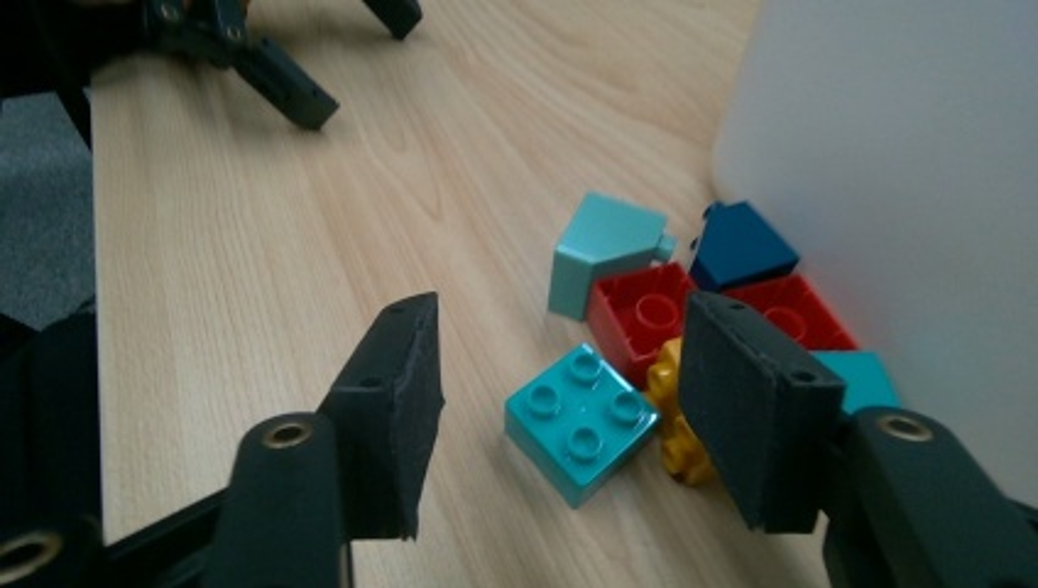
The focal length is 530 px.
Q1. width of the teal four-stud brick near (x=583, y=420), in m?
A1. 0.034 meters

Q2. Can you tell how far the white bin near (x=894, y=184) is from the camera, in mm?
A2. 137 millimeters

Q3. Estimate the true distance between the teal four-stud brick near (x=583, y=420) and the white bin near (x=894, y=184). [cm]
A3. 10.2 centimeters

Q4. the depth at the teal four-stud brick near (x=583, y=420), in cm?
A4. 14.5 centimeters

